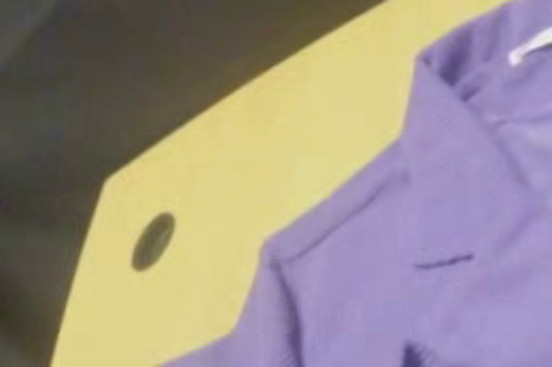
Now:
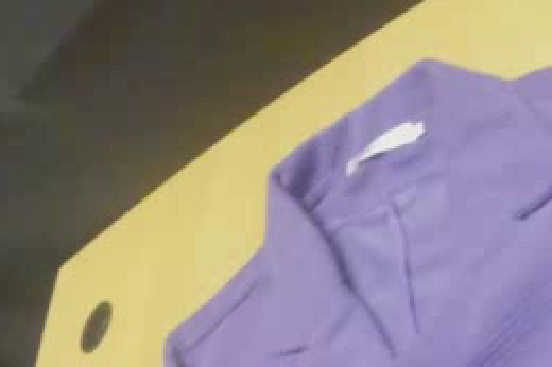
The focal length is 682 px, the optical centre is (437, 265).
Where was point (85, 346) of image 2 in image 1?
[138, 264]
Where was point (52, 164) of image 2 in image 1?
[116, 61]
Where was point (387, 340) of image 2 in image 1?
out of view
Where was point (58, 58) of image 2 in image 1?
out of view
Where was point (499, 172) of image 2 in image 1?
out of view
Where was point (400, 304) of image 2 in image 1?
out of view
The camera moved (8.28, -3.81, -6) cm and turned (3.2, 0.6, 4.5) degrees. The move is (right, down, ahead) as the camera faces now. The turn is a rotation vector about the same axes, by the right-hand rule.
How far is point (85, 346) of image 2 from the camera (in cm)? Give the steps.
Same point in image 1: (138, 264)
Lens distortion: too large to triangulate
Depth ≈ 59.2 cm
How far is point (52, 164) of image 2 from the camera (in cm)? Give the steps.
Same point in image 1: (116, 61)
Lens distortion: too large to triangulate
Depth ≈ 61.5 cm
